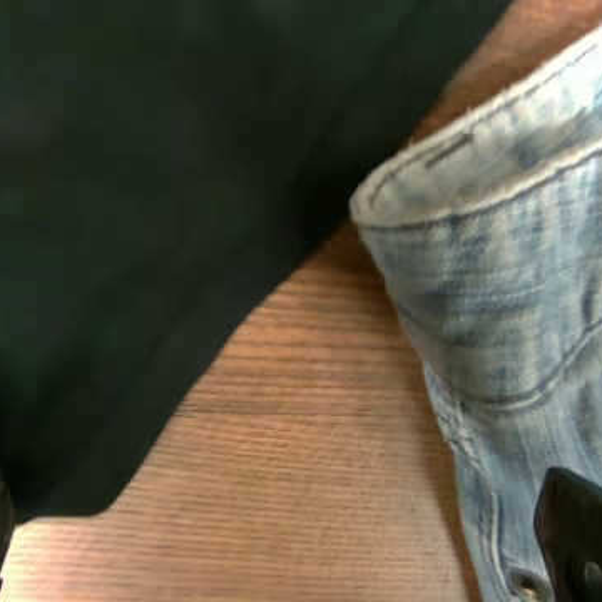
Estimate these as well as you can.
end effector lateral offset to the black garment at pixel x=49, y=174: Left by 43mm.
the black garment offset from the fingertips along pointing direction: 32mm.
